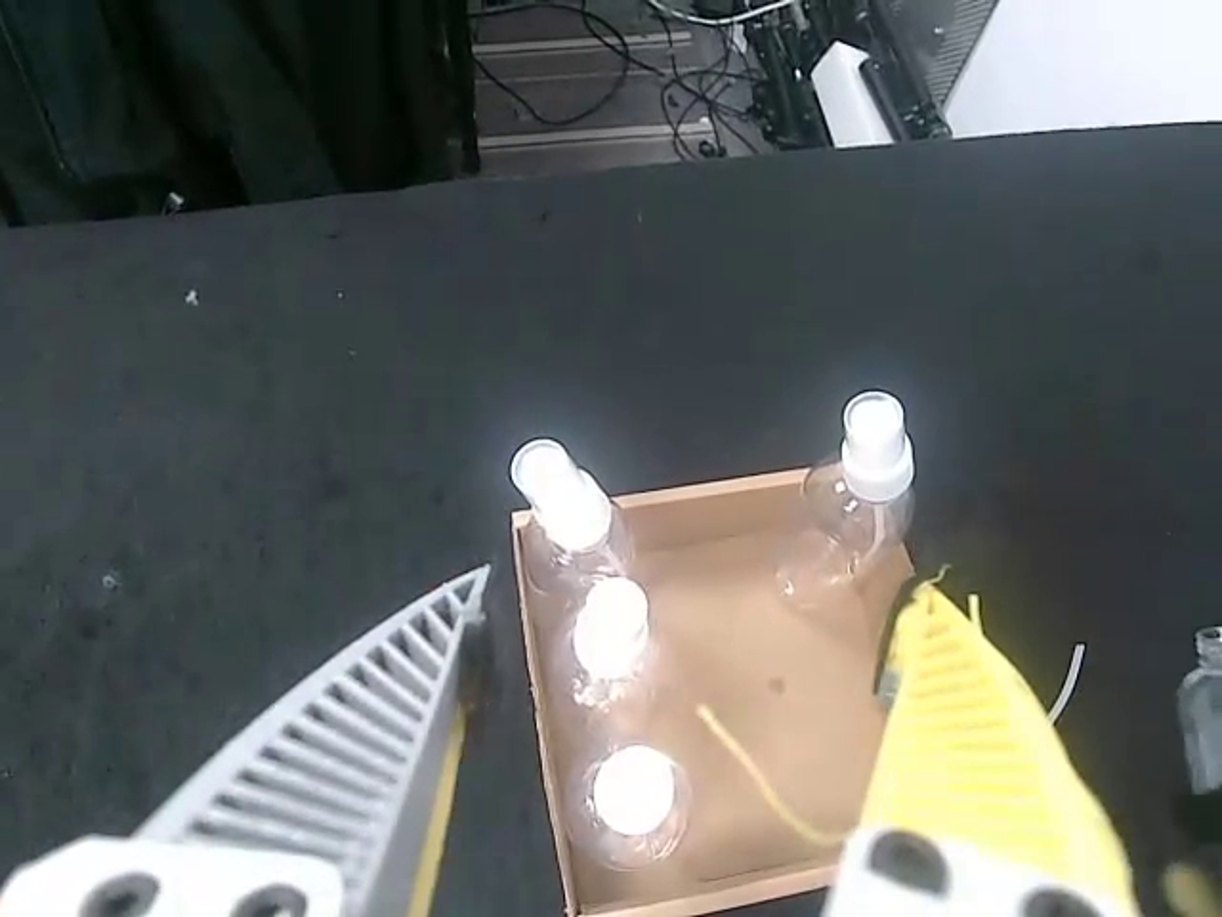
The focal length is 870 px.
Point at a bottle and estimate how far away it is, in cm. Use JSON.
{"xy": [854, 497], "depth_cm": 33.1}
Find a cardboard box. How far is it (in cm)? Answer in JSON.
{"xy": [783, 677], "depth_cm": 38.7}
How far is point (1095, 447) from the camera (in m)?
0.441
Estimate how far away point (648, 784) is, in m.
0.262
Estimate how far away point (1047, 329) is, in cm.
47.7
